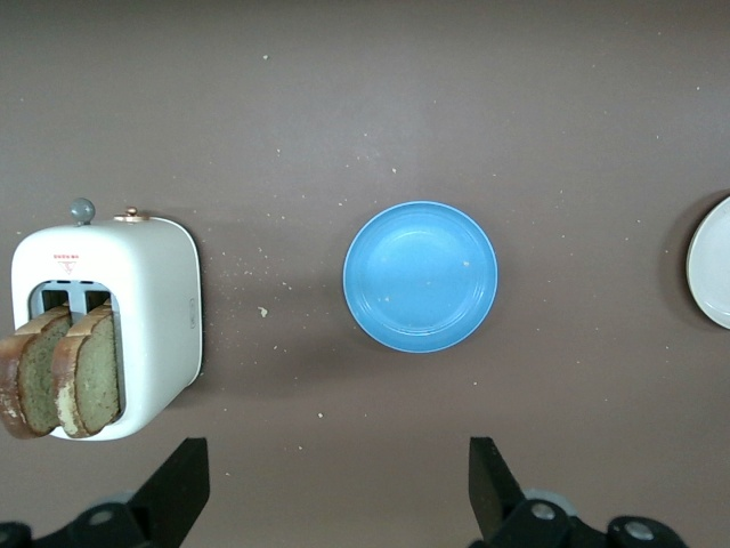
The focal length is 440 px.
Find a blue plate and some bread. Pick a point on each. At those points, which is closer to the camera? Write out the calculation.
Blue plate: pixel (419, 279), depth ~ 58.6 cm
Bread: pixel (29, 416), depth ~ 38.3 cm
Comparison: 38.3 < 58.6
Closer to the camera: bread
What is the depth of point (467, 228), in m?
0.565
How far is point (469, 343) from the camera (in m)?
0.610
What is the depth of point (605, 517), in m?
0.661
